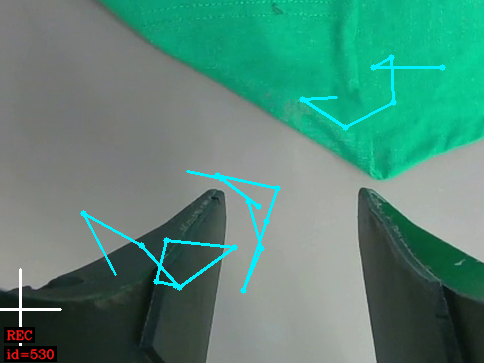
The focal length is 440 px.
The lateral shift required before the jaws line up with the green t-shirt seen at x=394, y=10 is 53mm right.
